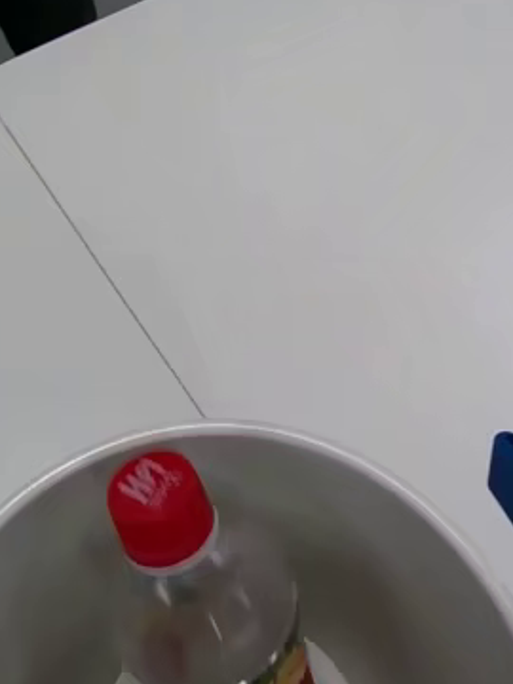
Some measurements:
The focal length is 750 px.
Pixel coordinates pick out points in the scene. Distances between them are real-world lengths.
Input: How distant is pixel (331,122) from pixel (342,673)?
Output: 44.2 centimeters.
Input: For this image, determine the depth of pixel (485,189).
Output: 61.8 centimeters.
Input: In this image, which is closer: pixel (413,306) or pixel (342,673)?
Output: Pixel (342,673).
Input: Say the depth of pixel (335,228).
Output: 59.9 centimeters.
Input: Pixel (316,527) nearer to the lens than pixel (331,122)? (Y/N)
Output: Y.
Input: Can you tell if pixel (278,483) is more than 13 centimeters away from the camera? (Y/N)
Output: Y.
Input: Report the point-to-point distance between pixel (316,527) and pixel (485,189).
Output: 39.3 centimeters.
